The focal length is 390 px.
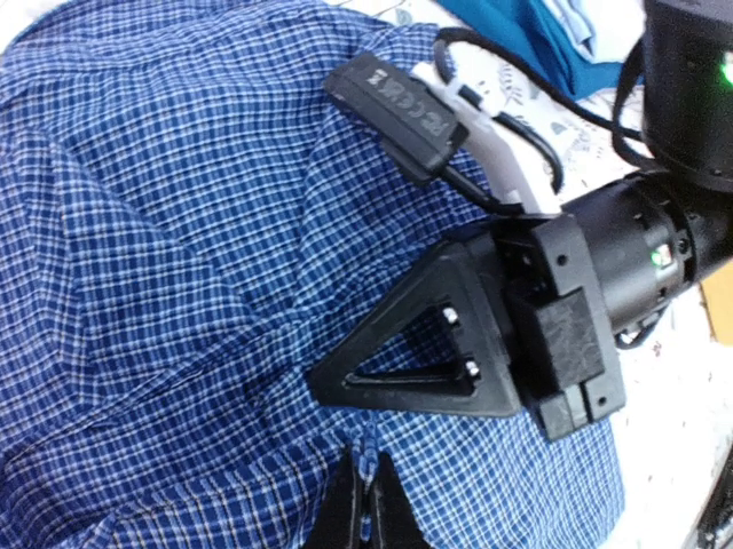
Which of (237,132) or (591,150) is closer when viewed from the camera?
(237,132)

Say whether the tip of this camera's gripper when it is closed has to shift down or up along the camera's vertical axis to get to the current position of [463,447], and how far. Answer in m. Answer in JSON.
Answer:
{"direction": "down", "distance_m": 0.025}

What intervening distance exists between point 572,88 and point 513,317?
0.787 feet

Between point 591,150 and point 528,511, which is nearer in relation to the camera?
point 528,511

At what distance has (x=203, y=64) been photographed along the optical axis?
0.517ft

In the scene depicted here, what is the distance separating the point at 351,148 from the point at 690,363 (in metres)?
0.394

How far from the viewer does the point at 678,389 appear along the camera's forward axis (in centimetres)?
27.9

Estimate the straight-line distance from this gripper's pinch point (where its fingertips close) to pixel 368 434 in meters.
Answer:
0.051

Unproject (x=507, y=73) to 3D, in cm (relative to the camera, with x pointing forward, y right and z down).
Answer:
(25.9, 11.0, -15.0)

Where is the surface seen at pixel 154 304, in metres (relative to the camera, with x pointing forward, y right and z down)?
(0.134, -0.079, 0.013)

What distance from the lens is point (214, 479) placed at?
12.3 centimetres

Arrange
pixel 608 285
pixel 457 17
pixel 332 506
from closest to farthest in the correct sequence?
pixel 332 506 → pixel 608 285 → pixel 457 17

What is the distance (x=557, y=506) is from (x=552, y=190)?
0.170 meters

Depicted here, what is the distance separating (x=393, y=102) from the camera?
12.0 cm

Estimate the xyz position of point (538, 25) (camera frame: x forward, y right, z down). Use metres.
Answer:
(0.238, 0.134, -0.187)

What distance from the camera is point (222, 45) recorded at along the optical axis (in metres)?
0.162

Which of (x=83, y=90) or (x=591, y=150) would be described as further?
(x=591, y=150)

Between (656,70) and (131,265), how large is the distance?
194mm

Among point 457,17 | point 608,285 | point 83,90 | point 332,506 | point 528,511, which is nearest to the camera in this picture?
point 332,506

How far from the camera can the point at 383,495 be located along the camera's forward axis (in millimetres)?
70

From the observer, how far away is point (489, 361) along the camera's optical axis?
12.2cm

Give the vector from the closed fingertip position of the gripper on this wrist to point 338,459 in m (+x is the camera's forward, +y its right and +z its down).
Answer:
(0.038, -0.009, 0.018)

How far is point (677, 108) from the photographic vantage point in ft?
0.279

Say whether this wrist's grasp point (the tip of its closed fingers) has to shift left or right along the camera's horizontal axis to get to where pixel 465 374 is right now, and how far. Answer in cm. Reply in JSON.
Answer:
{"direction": "right", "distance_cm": 3.5}

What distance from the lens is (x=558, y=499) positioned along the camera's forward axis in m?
0.170

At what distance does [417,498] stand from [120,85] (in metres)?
0.220

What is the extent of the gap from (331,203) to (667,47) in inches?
5.60
